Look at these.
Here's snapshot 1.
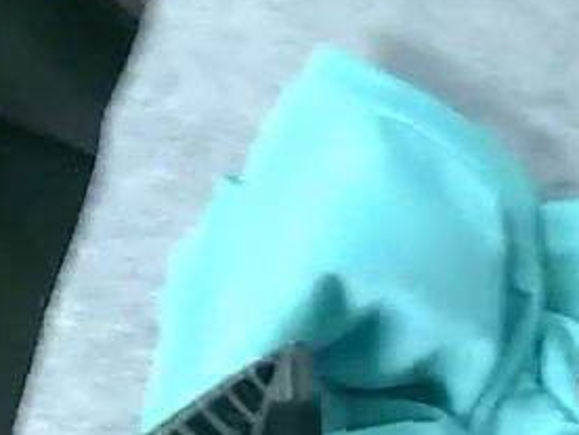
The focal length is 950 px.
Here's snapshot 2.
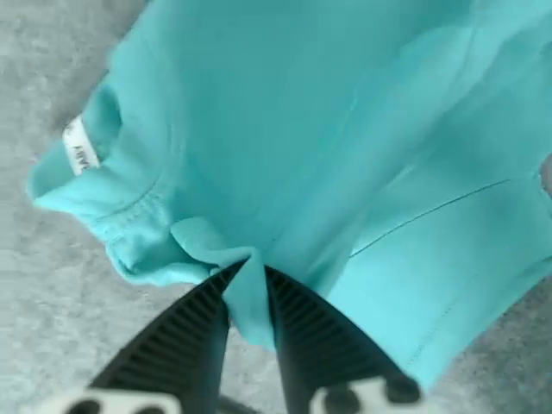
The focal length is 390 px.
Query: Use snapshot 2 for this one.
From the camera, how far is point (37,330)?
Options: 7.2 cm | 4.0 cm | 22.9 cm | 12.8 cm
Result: 22.9 cm
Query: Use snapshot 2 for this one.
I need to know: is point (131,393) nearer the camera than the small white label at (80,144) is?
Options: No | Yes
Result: Yes
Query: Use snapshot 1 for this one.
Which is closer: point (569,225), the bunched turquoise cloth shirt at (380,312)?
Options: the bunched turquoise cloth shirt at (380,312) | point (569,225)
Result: the bunched turquoise cloth shirt at (380,312)
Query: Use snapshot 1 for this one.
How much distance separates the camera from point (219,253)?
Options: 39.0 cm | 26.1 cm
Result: 26.1 cm
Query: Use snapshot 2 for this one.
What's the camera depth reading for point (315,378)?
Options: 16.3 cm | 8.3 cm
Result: 8.3 cm
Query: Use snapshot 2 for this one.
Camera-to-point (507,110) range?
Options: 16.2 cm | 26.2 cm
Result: 16.2 cm
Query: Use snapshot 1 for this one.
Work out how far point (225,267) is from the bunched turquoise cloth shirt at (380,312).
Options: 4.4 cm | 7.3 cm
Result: 4.4 cm
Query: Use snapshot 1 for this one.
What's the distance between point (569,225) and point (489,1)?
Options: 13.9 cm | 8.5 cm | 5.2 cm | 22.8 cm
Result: 8.5 cm
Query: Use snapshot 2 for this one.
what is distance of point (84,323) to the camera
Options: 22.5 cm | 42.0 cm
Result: 22.5 cm
